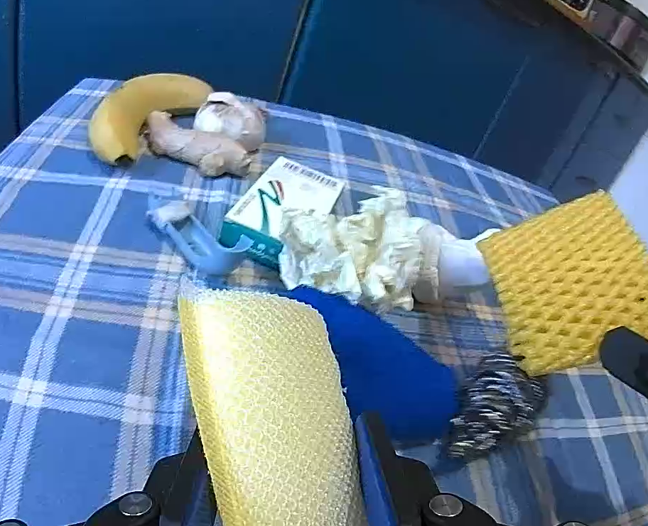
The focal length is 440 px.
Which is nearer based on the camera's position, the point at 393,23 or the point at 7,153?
the point at 7,153

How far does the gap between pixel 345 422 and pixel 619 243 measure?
15.0 centimetres

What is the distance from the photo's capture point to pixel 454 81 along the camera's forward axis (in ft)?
2.40

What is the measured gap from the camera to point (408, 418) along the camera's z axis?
16.7 cm

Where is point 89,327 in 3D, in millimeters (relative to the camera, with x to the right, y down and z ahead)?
(-105, 27, 175)

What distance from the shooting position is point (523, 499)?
17.6 cm

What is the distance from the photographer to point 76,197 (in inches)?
9.23

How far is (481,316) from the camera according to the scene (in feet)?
0.88

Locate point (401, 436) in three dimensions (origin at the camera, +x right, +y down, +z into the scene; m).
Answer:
(0.033, 0.072, 0.171)

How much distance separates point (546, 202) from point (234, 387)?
0.48 metres

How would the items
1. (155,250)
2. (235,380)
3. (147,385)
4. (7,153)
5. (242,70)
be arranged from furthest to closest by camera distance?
(242,70), (7,153), (155,250), (147,385), (235,380)

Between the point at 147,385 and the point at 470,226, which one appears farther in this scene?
the point at 470,226

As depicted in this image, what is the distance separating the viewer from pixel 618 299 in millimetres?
152

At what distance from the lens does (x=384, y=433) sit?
0.345 feet

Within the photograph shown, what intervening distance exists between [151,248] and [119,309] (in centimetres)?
4.6

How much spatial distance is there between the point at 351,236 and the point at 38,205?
18.5 centimetres

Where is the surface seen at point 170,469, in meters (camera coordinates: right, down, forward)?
(-0.034, 0.045, 0.085)

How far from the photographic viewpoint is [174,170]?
11.16 inches

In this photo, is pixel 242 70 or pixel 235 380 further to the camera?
pixel 242 70

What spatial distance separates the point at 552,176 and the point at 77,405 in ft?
4.06

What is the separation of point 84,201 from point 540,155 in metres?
1.06

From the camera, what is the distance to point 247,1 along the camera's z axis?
0.50 meters

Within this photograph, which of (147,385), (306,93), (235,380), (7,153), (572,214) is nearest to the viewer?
(235,380)
